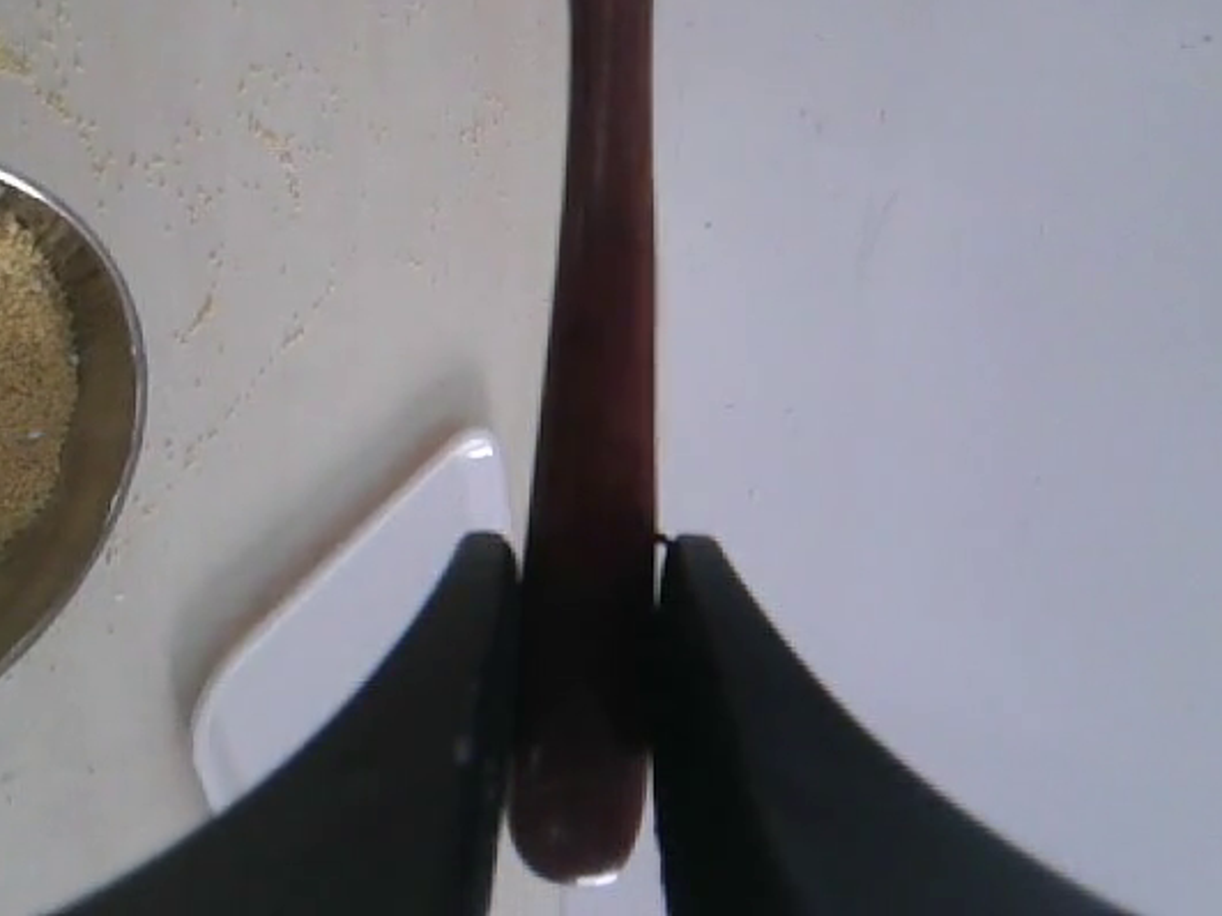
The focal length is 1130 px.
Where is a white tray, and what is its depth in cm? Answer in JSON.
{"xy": [357, 617], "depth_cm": 50.6}
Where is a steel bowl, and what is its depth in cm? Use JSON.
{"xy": [81, 505], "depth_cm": 29.2}
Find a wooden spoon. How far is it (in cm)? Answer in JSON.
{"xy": [599, 252], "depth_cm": 11.1}
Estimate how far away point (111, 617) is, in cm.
38.6
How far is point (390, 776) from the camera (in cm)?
7.3
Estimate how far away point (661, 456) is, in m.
0.637
